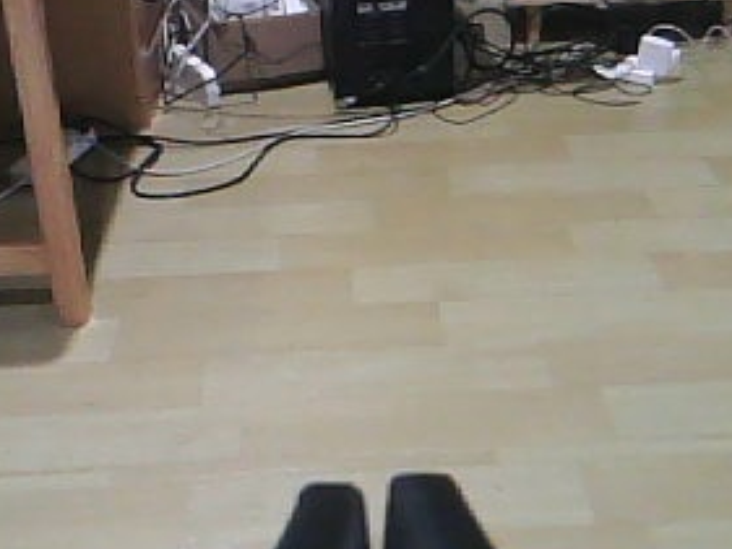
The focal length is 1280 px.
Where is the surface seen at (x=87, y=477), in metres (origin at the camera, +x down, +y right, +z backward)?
(0.255, -0.347, -1.620)

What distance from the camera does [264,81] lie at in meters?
2.787

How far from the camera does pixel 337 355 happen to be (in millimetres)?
1847

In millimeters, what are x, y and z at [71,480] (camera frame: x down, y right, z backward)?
(257, -366, -1615)

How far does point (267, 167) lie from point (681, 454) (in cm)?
108.9

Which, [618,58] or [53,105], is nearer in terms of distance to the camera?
[53,105]

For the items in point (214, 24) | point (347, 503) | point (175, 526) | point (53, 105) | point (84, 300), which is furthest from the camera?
point (214, 24)

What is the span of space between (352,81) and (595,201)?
64.5 centimetres

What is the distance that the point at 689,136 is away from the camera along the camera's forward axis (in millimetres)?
2499

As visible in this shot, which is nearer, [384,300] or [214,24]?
[384,300]

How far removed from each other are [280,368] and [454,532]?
172.9 centimetres

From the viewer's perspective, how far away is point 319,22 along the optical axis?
2.757 meters

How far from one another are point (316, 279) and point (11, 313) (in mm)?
472

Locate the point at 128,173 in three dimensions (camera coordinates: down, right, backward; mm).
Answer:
(-192, -449, -2443)

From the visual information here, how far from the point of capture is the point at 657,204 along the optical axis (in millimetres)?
2233

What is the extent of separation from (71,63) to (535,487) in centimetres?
141.7

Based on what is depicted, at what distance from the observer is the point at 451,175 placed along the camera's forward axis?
2377 millimetres

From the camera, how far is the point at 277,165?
2441mm

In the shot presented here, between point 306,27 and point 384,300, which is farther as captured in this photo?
point 306,27

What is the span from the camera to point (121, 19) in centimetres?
249.9

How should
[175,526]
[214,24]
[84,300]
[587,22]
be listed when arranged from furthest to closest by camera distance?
[587,22] > [214,24] > [84,300] > [175,526]

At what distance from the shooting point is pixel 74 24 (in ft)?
8.208

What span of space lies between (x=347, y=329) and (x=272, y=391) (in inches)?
7.34
